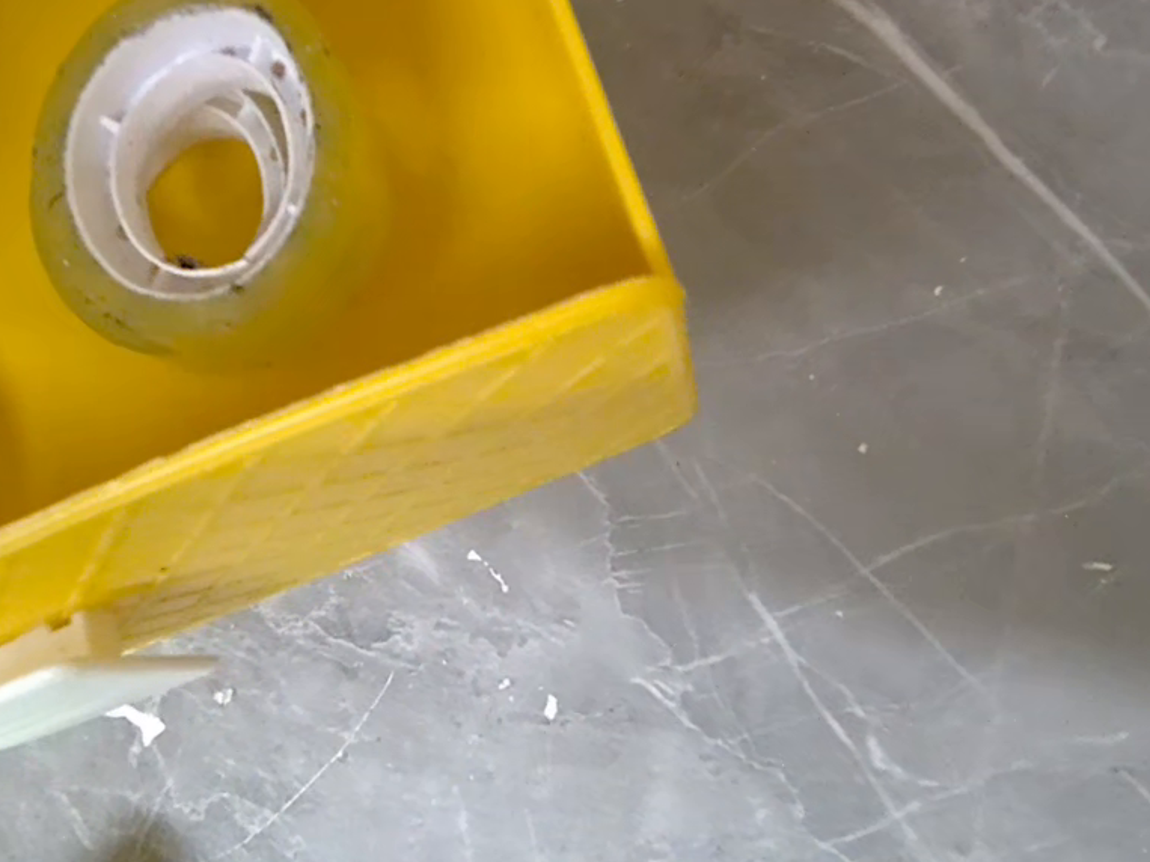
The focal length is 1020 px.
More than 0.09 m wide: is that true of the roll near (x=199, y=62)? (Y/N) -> N
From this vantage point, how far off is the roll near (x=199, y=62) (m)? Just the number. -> 0.147
